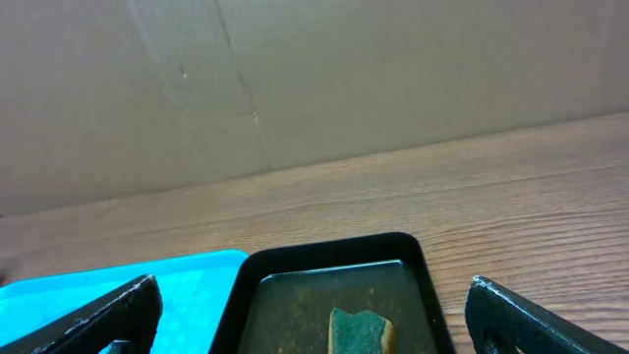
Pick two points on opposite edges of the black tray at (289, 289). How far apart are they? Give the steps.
Real span ≈ 19.0 cm
Opposite edges: (231, 293), (435, 293)
Span in the image = 435 - 231 = 204 px
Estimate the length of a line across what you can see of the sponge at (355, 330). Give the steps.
Real span ≈ 5.1 cm
Opposite edges: (329, 330), (393, 330)
Span in the image = 393 - 329 = 64 px
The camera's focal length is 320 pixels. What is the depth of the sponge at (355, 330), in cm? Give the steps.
Distance = focal length · real span / span in the image = 320 · 5.1 / 64 = 25.5 cm
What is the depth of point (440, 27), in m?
0.51
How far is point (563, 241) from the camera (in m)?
0.32
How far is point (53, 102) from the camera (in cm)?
62.3
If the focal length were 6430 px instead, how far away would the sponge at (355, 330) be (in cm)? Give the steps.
Distance = focal length · real span / span in the image = 6430 · 5.1 / 64 = 512.4 cm
